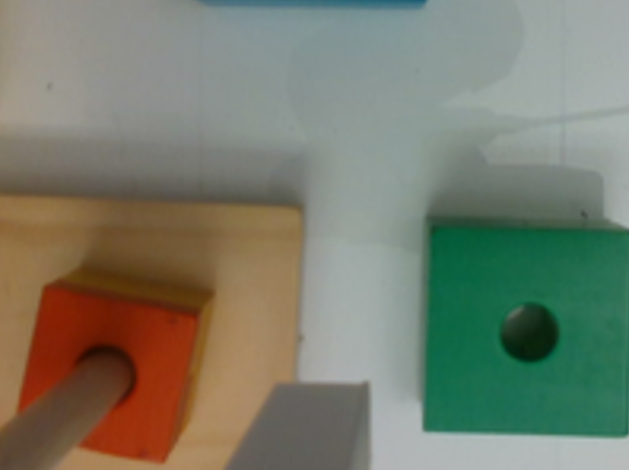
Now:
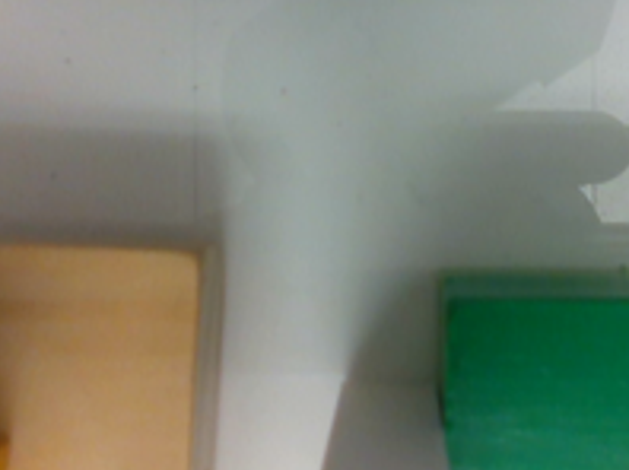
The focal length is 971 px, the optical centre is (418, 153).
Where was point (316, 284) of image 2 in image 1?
[351, 224]
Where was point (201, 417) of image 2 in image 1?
[299, 286]
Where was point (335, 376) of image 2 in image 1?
[361, 270]
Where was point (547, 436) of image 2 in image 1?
[460, 286]
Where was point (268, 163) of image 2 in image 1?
[327, 164]
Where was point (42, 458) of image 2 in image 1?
[229, 302]
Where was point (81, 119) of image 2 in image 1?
[234, 142]
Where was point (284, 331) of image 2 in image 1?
[335, 248]
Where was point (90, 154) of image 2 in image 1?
[239, 159]
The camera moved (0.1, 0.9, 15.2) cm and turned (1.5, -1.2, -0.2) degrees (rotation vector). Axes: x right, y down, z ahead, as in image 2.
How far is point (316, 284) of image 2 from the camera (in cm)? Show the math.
Same point in image 1: (351, 224)
Lens distortion: small
Without the rotation = (351, 224) rotated by (-1.5, 1.2, 0.2) degrees = (371, 249)
Disparity in x = 371 - 316 = 55 px
Pixels from centre = 371 - 418 = -47 px
Depth = (focal length * move right - pixels from centre * move ahead) / disparity = (971 * 0.1 - (-47) * 15.2) / 55 = (97.1 - (-714.4)) / 55 = 811.5 / 55 = 14.8 cm
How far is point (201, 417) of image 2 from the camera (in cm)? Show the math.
Same point in image 1: (299, 286)
Lens distortion: small
Without the rotation = (299, 286) rotated by (-1.5, 1.2, 0.2) degrees = (319, 311)
Disparity in x = 319 - 201 = 118 px
Pixels from centre = 319 - 418 = -99 px
Depth = (focal length * move right - pixels from centre * move ahead) / disparity = (971 * 0.1 - (-99) * 15.2) / 118 = (97.1 - (-1504.8)) / 118 = 1601.9 / 118 = 13.6 cm
